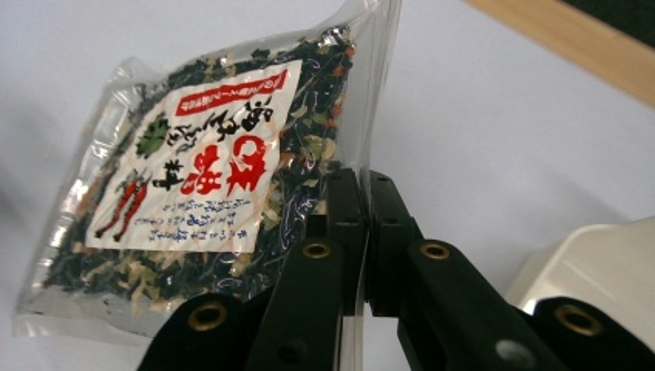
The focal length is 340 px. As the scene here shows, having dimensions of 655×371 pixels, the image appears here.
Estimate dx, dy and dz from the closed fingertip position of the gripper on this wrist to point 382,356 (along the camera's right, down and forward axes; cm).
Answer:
(2.7, 10.4, 10.4)

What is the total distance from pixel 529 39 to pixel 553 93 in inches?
2.88

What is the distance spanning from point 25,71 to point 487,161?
395 mm

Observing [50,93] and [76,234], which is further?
[50,93]

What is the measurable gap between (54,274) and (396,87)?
28.4 centimetres

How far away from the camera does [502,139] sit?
26.4 cm

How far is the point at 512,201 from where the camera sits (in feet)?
0.814

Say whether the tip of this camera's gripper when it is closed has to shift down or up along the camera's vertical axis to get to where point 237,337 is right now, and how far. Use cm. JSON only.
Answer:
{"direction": "down", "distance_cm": 1.8}

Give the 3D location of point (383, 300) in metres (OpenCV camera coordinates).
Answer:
(0.014, 0.028, 0.082)

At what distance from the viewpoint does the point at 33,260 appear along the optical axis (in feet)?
0.775

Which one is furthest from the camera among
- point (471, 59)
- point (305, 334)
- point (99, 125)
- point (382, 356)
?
point (471, 59)

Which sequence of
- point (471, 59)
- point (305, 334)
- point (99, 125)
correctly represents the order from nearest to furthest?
1. point (305, 334)
2. point (99, 125)
3. point (471, 59)

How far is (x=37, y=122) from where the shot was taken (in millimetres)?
274

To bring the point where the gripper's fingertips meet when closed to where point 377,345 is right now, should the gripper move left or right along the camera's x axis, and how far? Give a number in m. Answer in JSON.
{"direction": "right", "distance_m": 0.024}

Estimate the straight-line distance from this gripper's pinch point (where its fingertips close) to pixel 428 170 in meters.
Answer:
0.160

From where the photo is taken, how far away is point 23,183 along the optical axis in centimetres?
25.7

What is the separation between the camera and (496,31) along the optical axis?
0.980 ft

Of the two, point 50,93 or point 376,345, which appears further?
point 50,93

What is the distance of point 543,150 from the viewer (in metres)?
0.261

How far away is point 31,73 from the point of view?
289mm

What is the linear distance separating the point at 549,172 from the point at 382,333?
0.575 feet

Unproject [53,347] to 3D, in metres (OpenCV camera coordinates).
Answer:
(-0.179, 0.106, 0.219)

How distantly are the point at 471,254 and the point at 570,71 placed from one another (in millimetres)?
187

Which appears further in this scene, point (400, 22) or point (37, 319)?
point (400, 22)

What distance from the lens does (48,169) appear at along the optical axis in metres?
0.260

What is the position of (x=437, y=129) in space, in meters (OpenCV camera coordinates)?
(0.088, -0.045, 0.267)

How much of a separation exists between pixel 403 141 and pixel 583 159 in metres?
0.140
